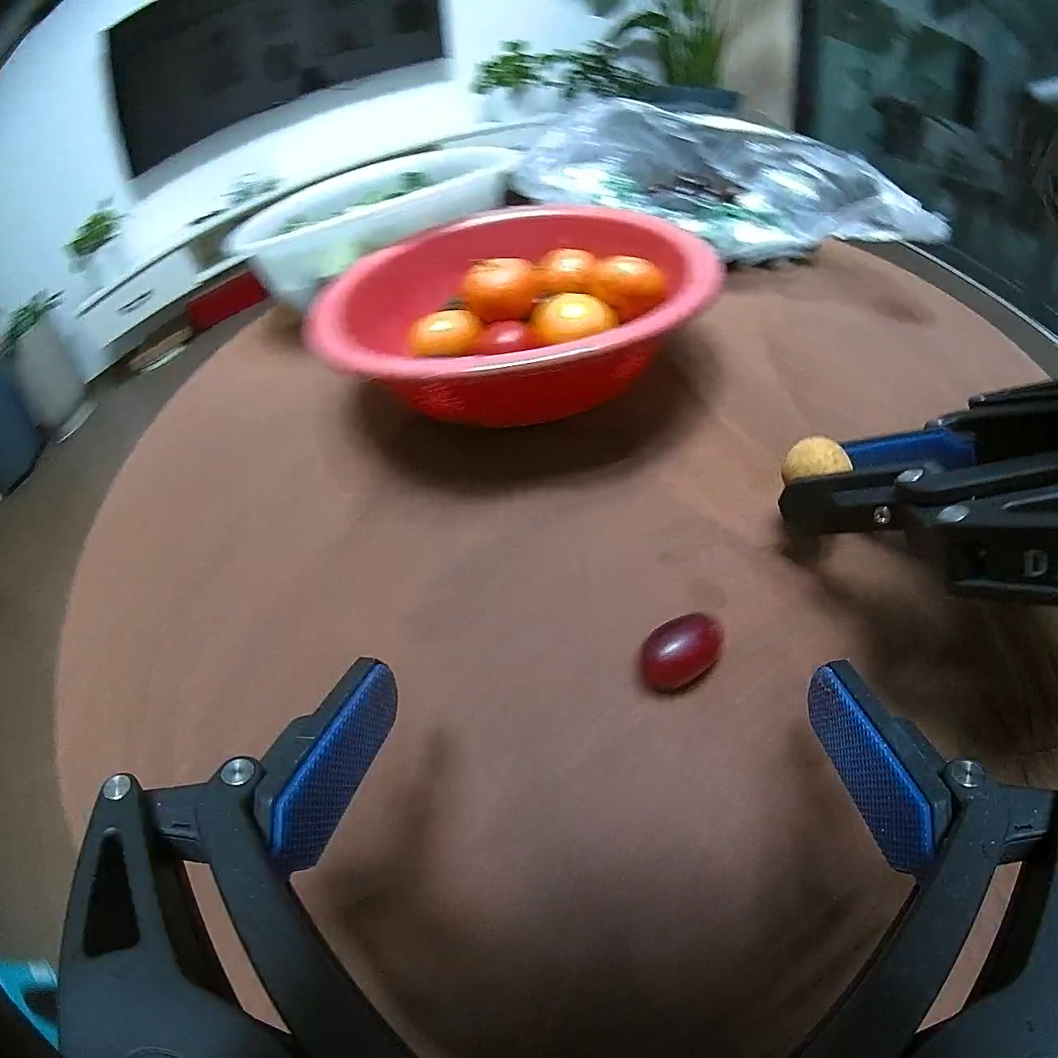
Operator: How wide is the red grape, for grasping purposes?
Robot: 2.9 cm
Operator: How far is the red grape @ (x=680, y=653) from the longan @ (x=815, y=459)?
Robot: 8.6 cm
